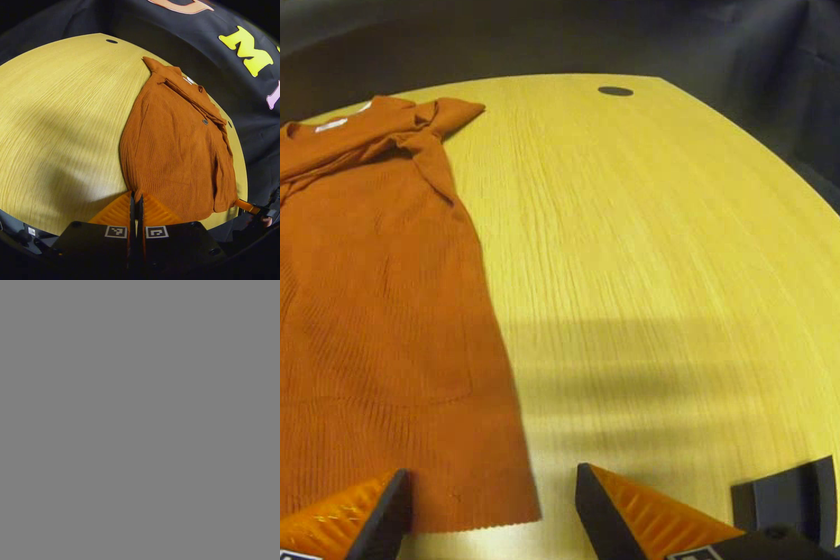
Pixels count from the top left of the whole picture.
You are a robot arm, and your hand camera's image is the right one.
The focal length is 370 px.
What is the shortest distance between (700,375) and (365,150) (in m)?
0.391

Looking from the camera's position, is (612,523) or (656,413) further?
(656,413)

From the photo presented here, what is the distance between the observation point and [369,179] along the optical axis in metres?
0.316

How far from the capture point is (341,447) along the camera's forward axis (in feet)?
0.450

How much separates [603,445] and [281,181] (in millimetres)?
440

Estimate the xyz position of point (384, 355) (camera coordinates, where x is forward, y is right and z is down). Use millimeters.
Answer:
(178, -97, 46)

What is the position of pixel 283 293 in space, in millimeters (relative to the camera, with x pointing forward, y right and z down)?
(207, -198, 5)

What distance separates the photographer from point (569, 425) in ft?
0.519

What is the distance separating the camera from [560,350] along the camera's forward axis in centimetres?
18.7

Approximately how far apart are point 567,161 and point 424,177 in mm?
134

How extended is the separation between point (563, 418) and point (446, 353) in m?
0.073

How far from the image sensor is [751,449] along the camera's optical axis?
14.7 cm

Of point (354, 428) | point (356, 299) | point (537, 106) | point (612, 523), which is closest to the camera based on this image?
point (612, 523)

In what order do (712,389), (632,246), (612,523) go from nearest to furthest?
(612,523)
(712,389)
(632,246)

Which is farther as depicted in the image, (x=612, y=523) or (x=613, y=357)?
(x=613, y=357)

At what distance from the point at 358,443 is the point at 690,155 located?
0.402 metres

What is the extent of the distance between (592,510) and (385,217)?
273 mm

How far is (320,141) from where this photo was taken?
37.7 cm

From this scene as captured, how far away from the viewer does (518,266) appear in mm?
230

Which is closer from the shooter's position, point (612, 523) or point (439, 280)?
point (612, 523)

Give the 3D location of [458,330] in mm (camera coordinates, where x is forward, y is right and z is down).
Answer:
(193, -56, 31)

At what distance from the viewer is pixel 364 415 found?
151 mm

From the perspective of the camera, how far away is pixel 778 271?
23.5cm
